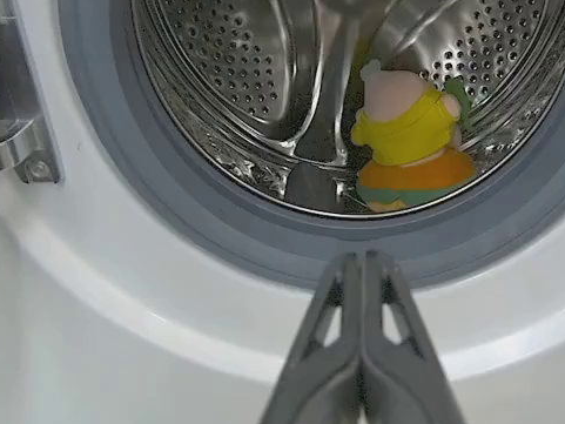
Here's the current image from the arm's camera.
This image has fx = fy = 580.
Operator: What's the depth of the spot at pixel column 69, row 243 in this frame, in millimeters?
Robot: 418 millimeters
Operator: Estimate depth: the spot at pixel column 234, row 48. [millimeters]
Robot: 717 millimeters
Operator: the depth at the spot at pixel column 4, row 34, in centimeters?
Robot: 34.5 centimeters
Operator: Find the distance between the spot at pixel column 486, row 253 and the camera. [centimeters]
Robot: 38.4 centimeters
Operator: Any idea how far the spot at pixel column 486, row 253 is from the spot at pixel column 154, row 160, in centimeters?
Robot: 22.8 centimeters
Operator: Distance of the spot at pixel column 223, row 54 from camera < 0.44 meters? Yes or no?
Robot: no
